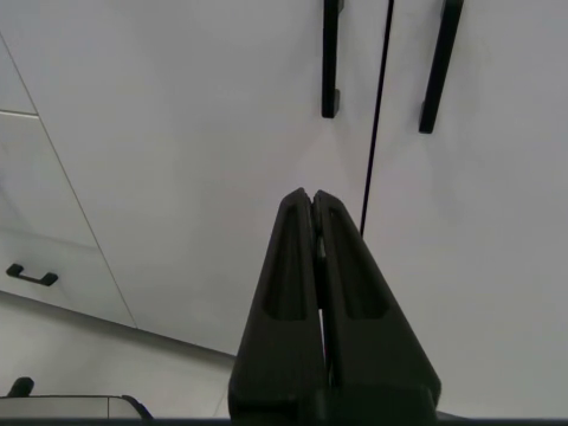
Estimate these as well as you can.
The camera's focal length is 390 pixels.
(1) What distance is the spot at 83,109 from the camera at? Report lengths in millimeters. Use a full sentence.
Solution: The distance from the camera to the spot at 83,109 is 425 mm.
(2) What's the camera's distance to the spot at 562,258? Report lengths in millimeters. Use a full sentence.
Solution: Measured from the camera, the spot at 562,258 is 357 mm away.
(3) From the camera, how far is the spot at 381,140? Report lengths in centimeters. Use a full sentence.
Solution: Seen from the camera, the spot at 381,140 lies at a depth of 33.6 cm.
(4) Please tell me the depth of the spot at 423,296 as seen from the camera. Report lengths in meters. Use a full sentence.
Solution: The camera is separated from the spot at 423,296 by 0.434 m.
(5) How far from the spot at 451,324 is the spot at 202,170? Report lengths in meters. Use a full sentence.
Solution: The actual distance between the spot at 202,170 and the spot at 451,324 is close to 0.335 m.
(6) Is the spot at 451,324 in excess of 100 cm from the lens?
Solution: No.
